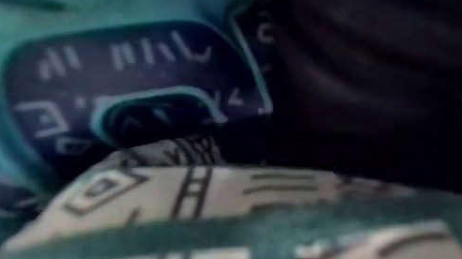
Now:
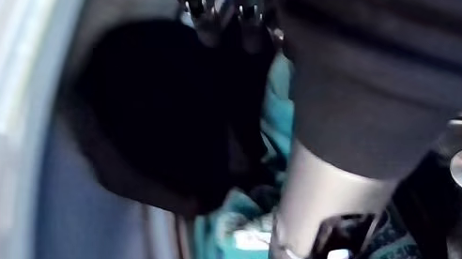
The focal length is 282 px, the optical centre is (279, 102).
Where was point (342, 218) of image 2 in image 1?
moved
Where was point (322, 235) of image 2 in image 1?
moved
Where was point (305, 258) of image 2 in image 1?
moved
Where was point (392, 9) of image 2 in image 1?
on the gripper
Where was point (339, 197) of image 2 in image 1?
moved
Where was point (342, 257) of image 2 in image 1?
moved
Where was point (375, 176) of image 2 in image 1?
on the gripper
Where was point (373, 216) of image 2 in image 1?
on the gripper
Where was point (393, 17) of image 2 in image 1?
on the gripper
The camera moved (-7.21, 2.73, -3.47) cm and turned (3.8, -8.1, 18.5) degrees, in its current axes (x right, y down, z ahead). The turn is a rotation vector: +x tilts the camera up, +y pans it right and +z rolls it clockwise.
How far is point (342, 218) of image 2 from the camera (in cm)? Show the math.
In image 1: it moved, so can't triangulate
Depth by eye ~ 5.9 cm
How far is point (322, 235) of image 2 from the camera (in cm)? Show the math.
In image 1: it moved, so can't triangulate
Depth by eye ~ 6.1 cm
